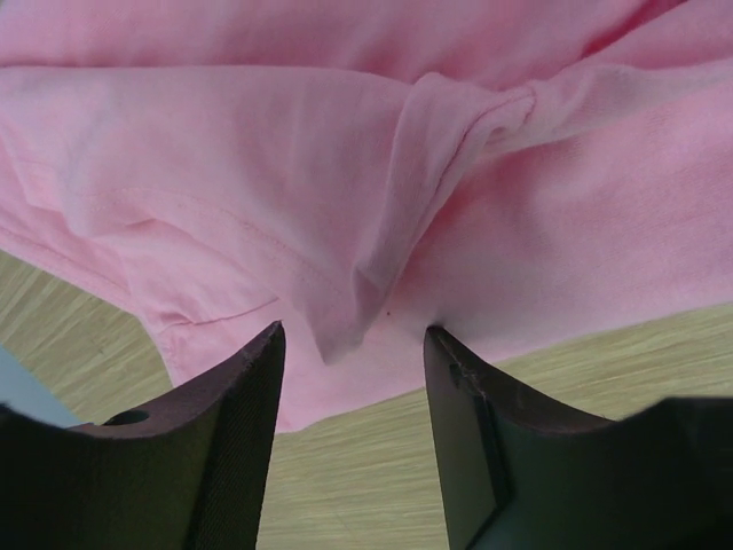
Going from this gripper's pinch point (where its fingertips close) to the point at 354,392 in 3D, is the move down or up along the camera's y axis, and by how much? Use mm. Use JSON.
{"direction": "down", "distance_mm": 29}

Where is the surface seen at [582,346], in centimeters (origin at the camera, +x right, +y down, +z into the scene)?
(7.3, 2.3, 15.2)

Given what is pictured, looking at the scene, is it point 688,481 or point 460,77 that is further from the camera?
point 460,77

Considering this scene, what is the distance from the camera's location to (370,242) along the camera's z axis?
12.6 cm

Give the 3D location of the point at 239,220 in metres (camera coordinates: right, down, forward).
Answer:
(-0.043, -0.019, 0.151)

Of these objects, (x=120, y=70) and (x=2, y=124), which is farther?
(x=2, y=124)

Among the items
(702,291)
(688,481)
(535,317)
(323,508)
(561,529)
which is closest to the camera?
(688,481)

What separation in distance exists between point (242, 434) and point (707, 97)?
0.382 ft

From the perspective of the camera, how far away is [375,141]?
113mm

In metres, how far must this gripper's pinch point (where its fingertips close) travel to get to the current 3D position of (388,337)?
0.01

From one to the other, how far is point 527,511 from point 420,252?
8.0cm

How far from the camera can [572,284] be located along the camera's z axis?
112 millimetres

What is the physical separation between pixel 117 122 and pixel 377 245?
95mm

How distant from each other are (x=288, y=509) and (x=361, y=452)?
104 millimetres

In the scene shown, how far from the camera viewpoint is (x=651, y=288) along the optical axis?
106 mm

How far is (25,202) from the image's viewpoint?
0.19m

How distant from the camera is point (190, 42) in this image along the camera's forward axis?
0.14 metres

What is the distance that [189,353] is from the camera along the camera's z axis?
21.5cm

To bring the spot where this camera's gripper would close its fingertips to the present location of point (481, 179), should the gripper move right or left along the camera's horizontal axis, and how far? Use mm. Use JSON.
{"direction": "right", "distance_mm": 32}

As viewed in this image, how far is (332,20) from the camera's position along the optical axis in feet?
0.40

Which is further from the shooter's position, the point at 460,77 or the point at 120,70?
the point at 120,70

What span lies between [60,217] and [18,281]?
0.11 meters

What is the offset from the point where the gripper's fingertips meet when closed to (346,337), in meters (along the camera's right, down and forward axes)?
(-0.004, 0.002, 0.005)

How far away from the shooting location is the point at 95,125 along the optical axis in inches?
5.84

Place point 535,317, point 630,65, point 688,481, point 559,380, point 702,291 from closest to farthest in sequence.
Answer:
point 688,481 → point 630,65 → point 702,291 → point 535,317 → point 559,380

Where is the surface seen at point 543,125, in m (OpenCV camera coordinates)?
(0.034, -0.030, 0.087)
